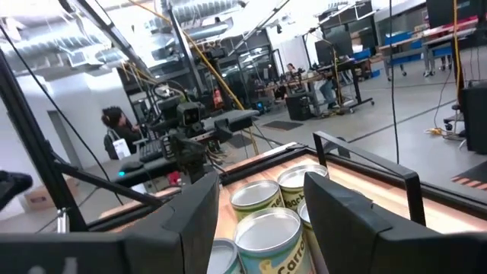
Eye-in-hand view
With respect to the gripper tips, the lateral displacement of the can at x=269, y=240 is 1.4 cm right.
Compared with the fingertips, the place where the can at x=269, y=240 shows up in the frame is lower.
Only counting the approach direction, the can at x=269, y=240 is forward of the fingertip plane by 7.8 cm.
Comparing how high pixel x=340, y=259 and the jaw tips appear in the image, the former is lower.
